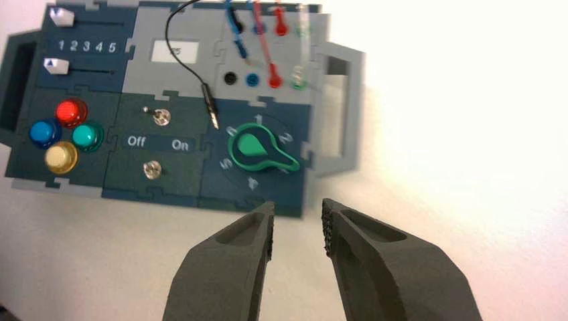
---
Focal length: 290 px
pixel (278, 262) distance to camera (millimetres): 272
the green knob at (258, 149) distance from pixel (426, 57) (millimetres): 205
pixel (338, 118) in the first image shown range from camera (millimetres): 276
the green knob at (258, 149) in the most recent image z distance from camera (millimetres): 249
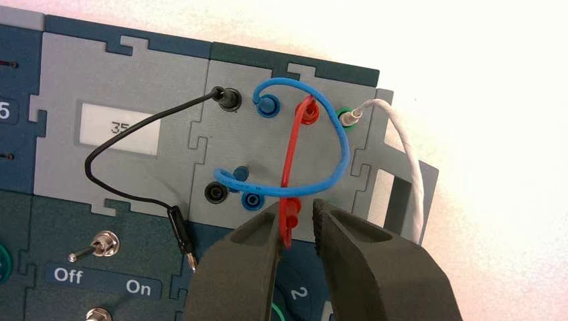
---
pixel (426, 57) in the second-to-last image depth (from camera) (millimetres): 297
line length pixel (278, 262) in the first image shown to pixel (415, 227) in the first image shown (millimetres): 135
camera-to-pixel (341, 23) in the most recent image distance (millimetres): 210
